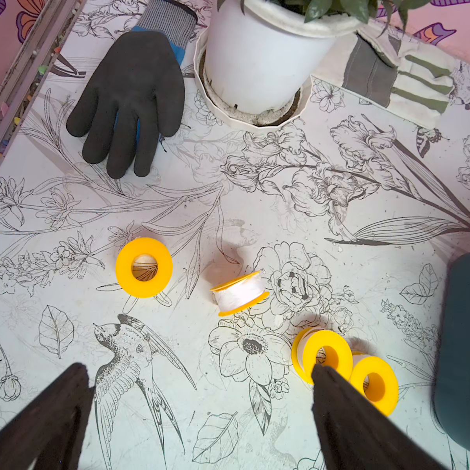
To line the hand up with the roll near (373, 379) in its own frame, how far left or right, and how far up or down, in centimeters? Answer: 19 to the right / 19 down
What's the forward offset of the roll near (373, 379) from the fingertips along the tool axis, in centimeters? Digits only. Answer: 13
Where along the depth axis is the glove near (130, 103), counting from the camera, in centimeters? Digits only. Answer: 31
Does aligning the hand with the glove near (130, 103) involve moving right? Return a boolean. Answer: false
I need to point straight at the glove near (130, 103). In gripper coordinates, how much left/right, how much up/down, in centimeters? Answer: 8 to the left / 7 up
